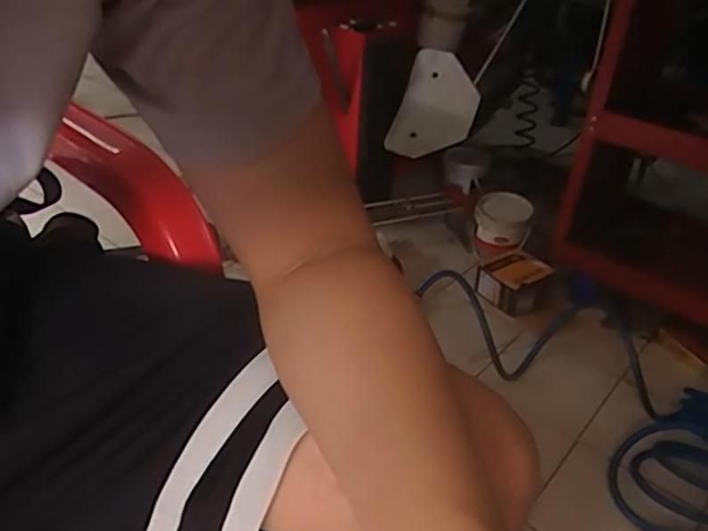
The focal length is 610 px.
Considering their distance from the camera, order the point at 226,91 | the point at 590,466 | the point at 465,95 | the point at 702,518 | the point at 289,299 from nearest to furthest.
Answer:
the point at 226,91 < the point at 289,299 < the point at 702,518 < the point at 590,466 < the point at 465,95

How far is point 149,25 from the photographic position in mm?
249

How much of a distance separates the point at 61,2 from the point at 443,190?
1.287 meters

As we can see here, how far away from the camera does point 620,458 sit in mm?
959

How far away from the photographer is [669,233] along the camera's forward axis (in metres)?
1.324

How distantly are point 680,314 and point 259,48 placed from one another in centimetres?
110.8

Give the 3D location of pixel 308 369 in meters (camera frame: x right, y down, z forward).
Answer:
(-0.022, 0.051, 0.299)

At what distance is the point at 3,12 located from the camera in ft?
0.707

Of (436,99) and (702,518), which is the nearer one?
(702,518)

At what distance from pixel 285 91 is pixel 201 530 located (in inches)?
9.89

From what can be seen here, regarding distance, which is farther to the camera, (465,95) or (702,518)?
(465,95)

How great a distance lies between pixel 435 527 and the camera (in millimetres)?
219

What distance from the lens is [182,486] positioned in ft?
1.146

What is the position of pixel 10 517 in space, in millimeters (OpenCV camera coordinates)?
(-197, 144, 352)

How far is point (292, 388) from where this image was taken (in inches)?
12.24

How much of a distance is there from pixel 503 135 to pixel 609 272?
49.2cm

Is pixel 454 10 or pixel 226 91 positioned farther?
pixel 454 10

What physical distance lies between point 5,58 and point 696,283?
51.41 inches

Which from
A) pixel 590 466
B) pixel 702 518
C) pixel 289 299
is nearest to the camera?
pixel 289 299

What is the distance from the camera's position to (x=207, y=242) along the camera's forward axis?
0.480 meters

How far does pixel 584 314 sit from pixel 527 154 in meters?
0.606

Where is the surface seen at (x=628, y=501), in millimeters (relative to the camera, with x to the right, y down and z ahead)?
(400, 344, 897)

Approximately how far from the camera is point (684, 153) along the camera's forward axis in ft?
3.306
